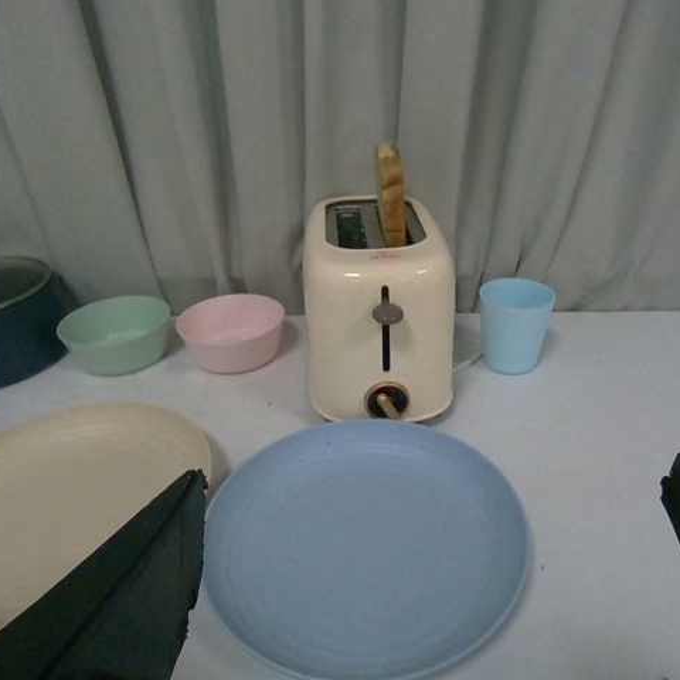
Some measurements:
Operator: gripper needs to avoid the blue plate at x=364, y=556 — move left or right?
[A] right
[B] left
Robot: A
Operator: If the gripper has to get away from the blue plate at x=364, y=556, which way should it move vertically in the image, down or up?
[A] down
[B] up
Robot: B
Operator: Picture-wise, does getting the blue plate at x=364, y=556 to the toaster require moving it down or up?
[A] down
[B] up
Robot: B
